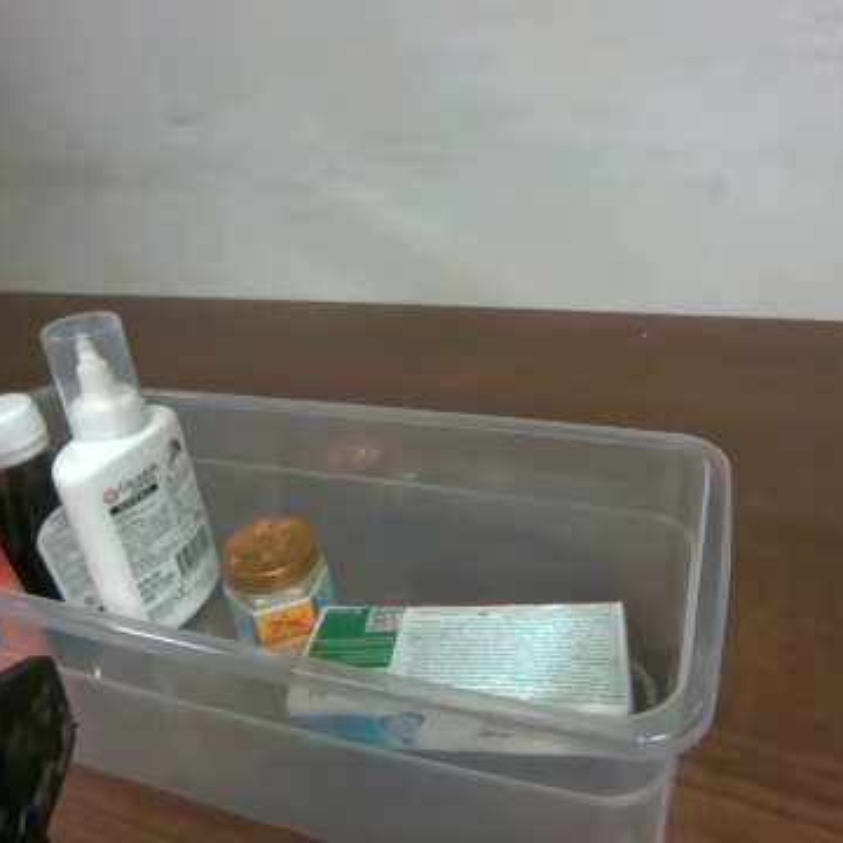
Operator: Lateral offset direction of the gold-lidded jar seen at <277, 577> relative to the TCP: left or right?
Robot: Left
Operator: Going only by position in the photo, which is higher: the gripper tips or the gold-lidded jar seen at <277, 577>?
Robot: The gold-lidded jar seen at <277, 577>
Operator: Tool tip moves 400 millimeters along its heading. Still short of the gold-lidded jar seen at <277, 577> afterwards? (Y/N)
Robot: N
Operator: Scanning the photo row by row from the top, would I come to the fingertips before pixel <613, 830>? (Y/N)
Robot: Y
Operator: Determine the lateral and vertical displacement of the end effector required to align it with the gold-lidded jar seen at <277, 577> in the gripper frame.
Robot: Left 64 millimeters, then down 113 millimeters
